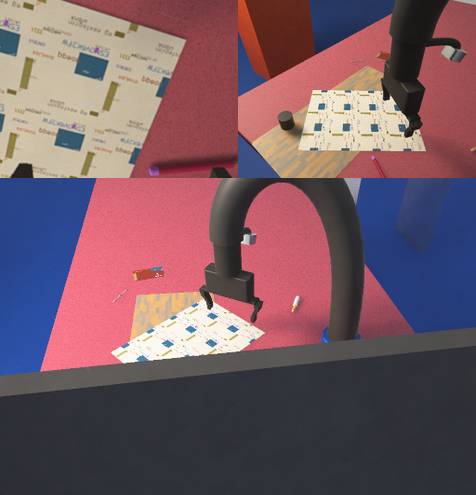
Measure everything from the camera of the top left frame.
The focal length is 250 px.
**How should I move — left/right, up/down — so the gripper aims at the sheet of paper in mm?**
left: 83 millimetres and up: 6 millimetres

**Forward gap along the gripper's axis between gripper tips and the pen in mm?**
~77 millimetres

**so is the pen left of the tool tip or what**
no

